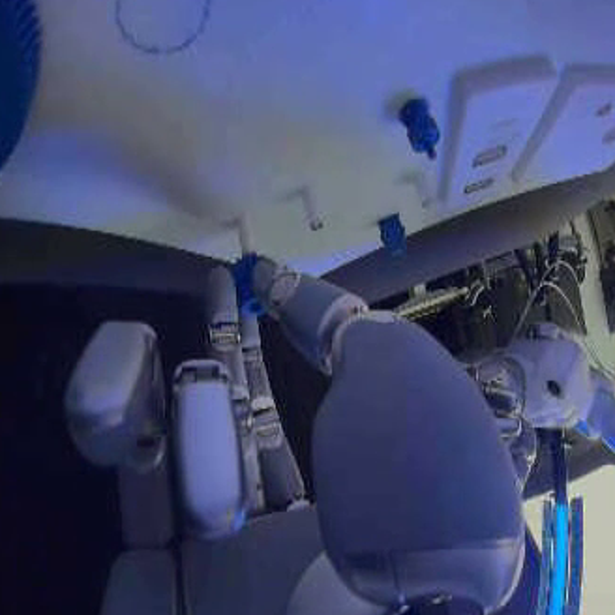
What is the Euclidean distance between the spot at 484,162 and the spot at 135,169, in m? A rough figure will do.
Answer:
0.19 m
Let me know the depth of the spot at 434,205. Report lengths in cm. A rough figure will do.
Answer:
20 cm
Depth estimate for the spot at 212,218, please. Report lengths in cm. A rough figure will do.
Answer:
13 cm
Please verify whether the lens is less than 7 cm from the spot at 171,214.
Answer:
no
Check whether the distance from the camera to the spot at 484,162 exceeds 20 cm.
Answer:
no
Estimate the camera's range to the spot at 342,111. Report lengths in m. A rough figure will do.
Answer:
0.10 m
